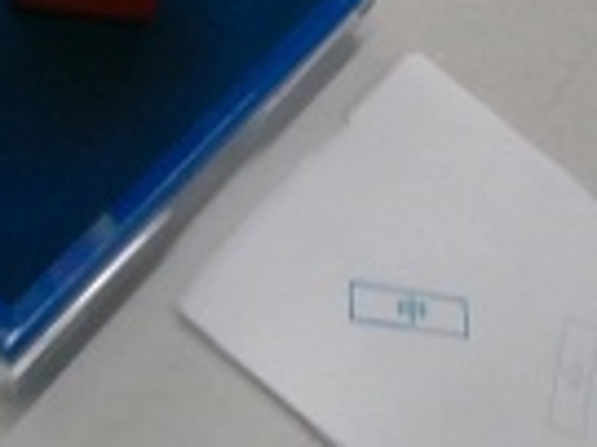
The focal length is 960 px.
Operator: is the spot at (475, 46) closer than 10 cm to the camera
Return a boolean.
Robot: false
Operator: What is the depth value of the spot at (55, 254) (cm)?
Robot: approx. 18.8 cm
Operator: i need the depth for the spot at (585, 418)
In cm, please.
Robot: approx. 22.7 cm
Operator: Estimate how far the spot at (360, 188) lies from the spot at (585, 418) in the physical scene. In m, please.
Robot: approx. 0.076 m
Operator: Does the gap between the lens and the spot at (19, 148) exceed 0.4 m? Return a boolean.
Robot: false
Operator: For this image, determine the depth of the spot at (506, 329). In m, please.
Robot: approx. 0.231 m
